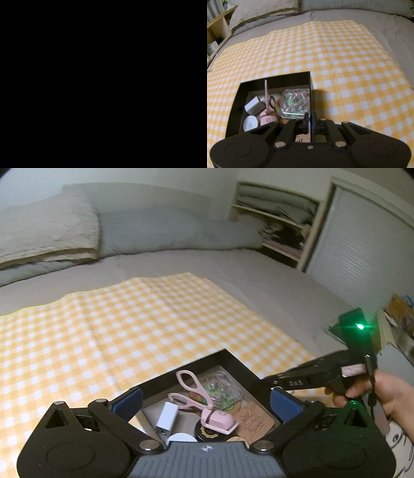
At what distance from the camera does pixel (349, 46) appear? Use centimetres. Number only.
35.7
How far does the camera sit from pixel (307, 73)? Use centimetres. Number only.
22.0
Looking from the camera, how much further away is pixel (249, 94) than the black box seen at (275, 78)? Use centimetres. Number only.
3.5
